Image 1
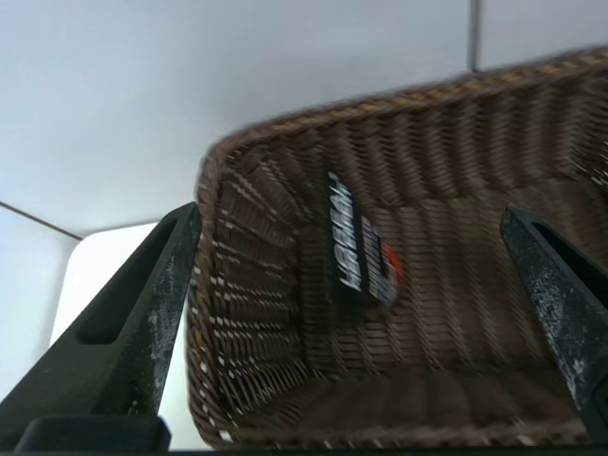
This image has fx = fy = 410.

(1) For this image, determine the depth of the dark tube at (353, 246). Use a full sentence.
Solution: The depth of the dark tube at (353, 246) is 21.0 centimeters.
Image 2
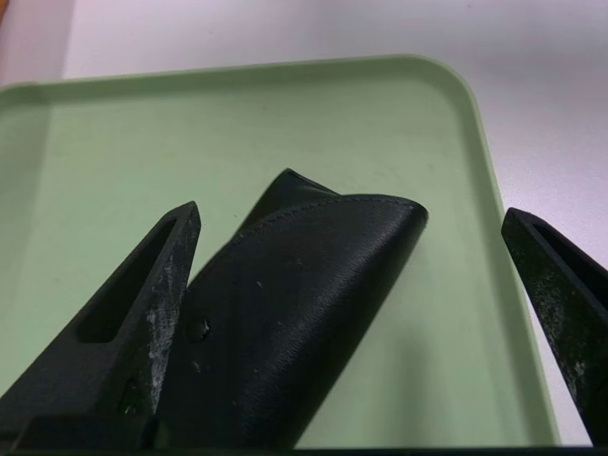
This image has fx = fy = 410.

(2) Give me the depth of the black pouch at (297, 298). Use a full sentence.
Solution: The black pouch at (297, 298) sits 14.9 centimeters from the camera.
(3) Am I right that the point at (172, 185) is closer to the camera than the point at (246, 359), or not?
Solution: no
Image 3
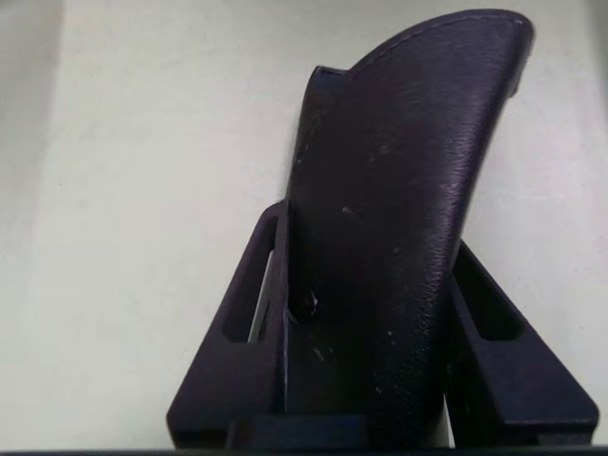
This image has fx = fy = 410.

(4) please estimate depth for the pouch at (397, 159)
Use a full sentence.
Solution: Seen from the camera, the pouch at (397, 159) lies at a depth of 8.8 centimeters.
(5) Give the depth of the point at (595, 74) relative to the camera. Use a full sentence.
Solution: Measured from the camera, the point at (595, 74) is 15.2 centimeters away.
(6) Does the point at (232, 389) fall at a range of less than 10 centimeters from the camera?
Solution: yes
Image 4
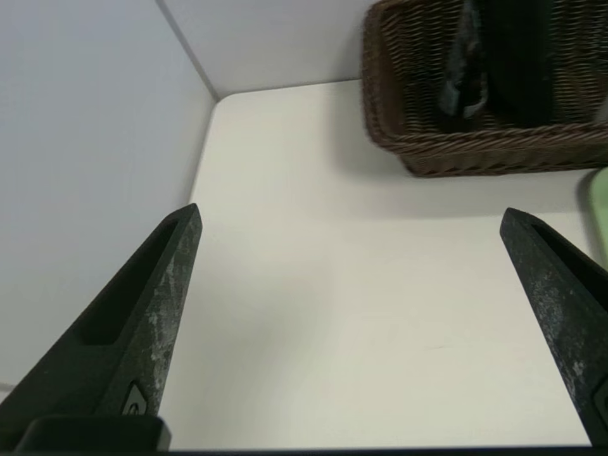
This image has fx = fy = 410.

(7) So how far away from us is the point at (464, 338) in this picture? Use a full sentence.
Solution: The distance between the lens and the point at (464, 338) is 35.0 centimeters.
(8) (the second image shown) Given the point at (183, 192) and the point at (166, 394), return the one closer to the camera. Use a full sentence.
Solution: In the comparison between the point at (183, 192) and the point at (166, 394), the closer to the camera is the point at (166, 394).
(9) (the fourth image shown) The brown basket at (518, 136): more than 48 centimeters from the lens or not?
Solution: no
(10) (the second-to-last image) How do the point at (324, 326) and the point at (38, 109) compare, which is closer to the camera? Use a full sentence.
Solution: Of the point at (324, 326) and the point at (38, 109), the shallower in depth is the point at (324, 326).
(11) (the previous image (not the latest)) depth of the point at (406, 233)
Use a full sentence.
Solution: The point at (406, 233) has a depth from the camera of 8.6 centimeters.
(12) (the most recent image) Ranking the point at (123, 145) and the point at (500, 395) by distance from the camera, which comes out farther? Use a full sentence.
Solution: Between the point at (123, 145) and the point at (500, 395), the greater distance from the camera belongs to the point at (123, 145).
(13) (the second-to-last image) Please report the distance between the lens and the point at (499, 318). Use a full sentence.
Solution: Along the camera's viewing axis, the point at (499, 318) is 8.4 centimeters out.
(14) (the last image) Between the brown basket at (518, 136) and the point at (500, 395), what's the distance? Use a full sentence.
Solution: The 3D distance between the brown basket at (518, 136) and the point at (500, 395) comes to 20.9 centimeters.
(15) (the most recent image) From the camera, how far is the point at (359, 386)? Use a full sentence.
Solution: The camera sees the point at (359, 386) at a depth of 35.4 centimeters.
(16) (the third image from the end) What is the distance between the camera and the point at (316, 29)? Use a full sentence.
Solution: The distance from the camera to the point at (316, 29) is 24.3 centimeters.
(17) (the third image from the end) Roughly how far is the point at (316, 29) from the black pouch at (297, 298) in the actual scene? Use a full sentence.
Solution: The distance of the point at (316, 29) from the black pouch at (297, 298) is about 17.2 centimeters.
